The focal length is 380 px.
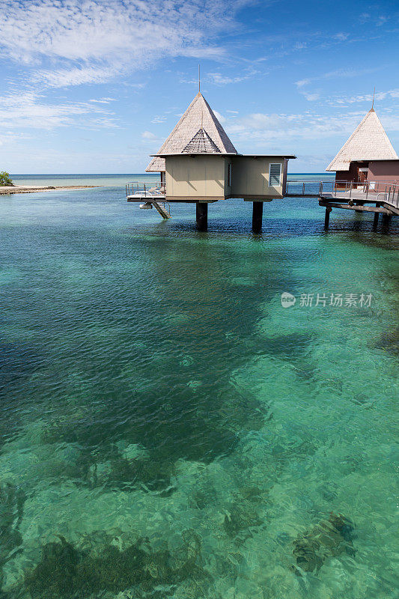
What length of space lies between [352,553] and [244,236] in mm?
35443

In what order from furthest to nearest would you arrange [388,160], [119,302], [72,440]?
[388,160] → [119,302] → [72,440]

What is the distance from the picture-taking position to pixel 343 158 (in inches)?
1692

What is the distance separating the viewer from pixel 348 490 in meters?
8.51

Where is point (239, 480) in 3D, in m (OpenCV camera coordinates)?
(0.95, 4.25, 8.83)

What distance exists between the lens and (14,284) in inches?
933

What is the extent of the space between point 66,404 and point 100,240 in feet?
99.7

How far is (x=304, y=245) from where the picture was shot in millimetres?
35281

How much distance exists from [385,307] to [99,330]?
1408cm

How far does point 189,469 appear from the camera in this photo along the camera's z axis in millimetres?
9102

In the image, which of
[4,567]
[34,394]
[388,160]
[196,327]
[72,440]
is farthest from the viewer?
[388,160]

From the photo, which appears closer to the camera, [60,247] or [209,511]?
[209,511]

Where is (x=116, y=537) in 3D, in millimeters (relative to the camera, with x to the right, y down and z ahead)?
(-1661, 4766, 7504)

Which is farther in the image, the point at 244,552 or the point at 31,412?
the point at 31,412

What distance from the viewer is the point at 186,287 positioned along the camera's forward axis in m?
22.6

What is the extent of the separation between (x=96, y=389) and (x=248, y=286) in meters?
12.9

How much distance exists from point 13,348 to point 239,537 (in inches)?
449

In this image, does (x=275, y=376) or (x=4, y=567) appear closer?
(x=4, y=567)

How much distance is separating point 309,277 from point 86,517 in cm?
2025

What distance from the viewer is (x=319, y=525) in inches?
302

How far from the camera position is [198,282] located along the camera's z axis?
23609 mm

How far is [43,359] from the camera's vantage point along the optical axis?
14.0m

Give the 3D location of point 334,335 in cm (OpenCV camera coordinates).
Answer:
(577, 152, 1600)
